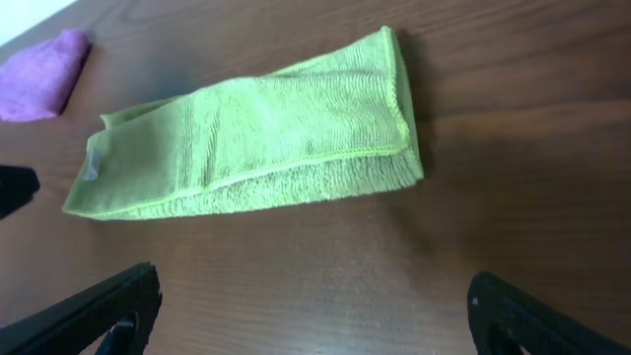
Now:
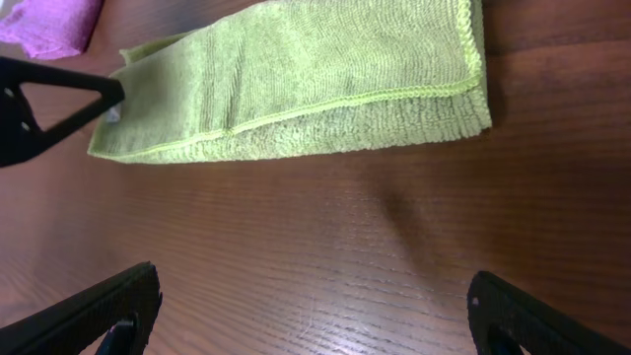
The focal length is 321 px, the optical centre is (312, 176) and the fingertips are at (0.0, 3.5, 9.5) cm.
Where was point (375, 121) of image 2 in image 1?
[332, 176]
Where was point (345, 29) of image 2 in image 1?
[304, 103]
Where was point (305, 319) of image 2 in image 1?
out of view
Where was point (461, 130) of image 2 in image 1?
[400, 181]
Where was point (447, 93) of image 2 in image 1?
[386, 152]
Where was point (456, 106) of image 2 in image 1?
[395, 162]
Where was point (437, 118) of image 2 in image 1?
[380, 173]
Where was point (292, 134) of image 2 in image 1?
[263, 189]
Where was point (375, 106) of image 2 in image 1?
[331, 164]
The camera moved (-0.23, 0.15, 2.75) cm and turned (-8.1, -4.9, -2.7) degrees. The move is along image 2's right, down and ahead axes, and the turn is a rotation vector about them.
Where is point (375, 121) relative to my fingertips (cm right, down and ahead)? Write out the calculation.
Same point in image 1: (332, 176)
Lens distortion: small
Corrected for the turn = (332, 176) rotated by (8.1, 4.9, 2.7) degrees = (361, 132)
Disparity in x = 361 - 375 = -14 px
Pixels from centre = 361 - 312 = 49 px
Depth = (focal length * move right - pixels from centre * move ahead) / disparity = (321 * (-0.23) - 49 * 2.75) / (-14) = (-73.83 - 134.75) / (-14) = -208.58 / (-14) = 14.9 cm
Right of the camera = (x - centre x) * depth / focal length = (375 - 312) * 14.9 / 321 = 2.9 cm
Down from the camera = (y - centre y) * depth / focal length = (121 - 176) * 14.9 / 321 = -2.6 cm
From the fingertips = (right, down, depth) - fingertips = (2.9, -2.6, 14.9) - (0.0, 3.5, 9.5) = (2.9, -6.1, 5.4) cm
Is that point where the fingertips would close? no
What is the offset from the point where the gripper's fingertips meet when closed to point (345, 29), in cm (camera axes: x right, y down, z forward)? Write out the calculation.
Same point in image 1: (304, 103)
Lens distortion: small, but there's too little parallax to triangulate reliably
Depth: about 15.3 cm
Right of the camera = (x - centre x) * depth / focal length = (345 - 312) * 15.3 / 321 = 1.6 cm
Down from the camera = (y - centre y) * depth / focal length = (29 - 176) * 15.3 / 321 = -7.0 cm
From the fingertips = (right, down, depth) - fingertips = (1.6, -7.0, 15.3) - (0.0, 3.5, 9.5) = (1.6, -10.5, 5.8) cm
Is that point where the fingertips would close? no
